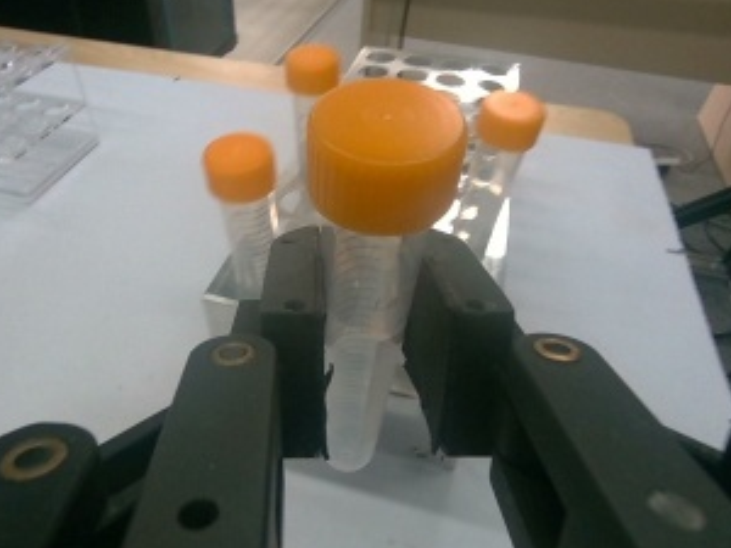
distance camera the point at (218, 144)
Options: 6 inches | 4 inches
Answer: 6 inches
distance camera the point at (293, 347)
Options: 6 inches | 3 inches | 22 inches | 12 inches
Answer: 3 inches
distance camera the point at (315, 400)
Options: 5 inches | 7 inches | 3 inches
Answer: 3 inches
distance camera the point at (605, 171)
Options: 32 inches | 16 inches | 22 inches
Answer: 16 inches
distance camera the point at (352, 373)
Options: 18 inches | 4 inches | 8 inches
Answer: 4 inches
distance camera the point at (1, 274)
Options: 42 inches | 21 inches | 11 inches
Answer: 11 inches
